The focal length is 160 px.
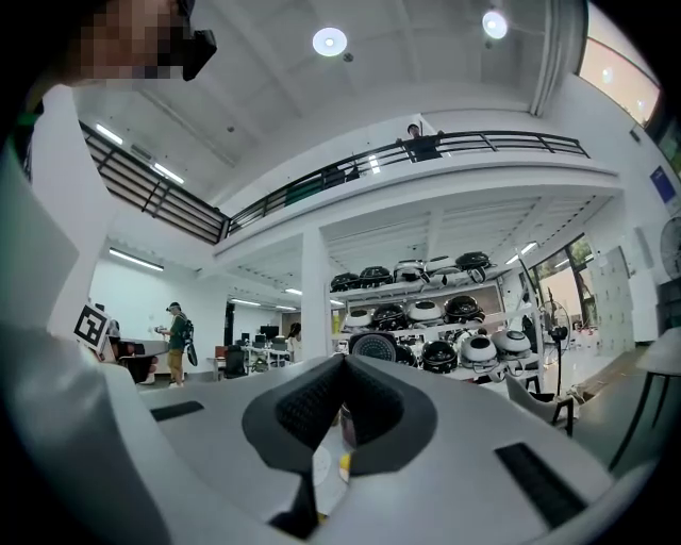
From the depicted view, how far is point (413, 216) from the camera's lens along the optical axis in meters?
2.111

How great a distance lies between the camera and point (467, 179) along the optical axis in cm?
129.7

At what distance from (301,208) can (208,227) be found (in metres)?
2.512

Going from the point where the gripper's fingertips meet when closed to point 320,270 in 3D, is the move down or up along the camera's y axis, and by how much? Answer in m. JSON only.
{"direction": "up", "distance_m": 0.118}

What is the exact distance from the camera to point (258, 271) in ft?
12.184

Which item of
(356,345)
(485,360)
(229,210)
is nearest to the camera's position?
(356,345)

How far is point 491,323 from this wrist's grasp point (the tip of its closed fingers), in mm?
1531

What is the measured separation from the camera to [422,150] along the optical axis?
186.0 centimetres

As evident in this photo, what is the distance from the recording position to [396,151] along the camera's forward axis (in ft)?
6.632

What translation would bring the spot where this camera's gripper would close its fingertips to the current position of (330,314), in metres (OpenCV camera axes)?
(-0.142, 0.334, 1.513)

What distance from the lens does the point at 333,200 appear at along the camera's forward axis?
1794mm

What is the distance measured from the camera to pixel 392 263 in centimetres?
354.1

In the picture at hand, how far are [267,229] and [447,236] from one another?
9.982ft

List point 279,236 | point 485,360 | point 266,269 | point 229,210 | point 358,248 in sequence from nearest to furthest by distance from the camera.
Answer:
point 485,360
point 279,236
point 358,248
point 266,269
point 229,210

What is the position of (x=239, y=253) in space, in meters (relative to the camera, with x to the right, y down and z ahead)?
(-1.739, -0.383, 2.372)

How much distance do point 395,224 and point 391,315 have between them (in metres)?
1.468

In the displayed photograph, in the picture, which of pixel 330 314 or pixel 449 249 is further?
pixel 449 249

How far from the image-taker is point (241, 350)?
347.1 centimetres

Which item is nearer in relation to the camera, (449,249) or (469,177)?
(469,177)

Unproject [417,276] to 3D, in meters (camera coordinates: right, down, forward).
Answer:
(0.646, -0.006, 1.355)

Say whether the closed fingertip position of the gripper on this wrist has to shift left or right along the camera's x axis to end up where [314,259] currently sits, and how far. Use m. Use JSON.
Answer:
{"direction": "left", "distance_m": 0.328}

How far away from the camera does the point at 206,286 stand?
352.5cm

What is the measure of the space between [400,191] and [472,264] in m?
1.038

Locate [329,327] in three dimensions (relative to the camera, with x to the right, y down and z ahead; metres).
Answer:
(-0.157, 0.509, 1.575)

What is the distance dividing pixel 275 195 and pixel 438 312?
3227 mm

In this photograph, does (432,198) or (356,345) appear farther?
(432,198)

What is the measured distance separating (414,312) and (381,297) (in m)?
0.690
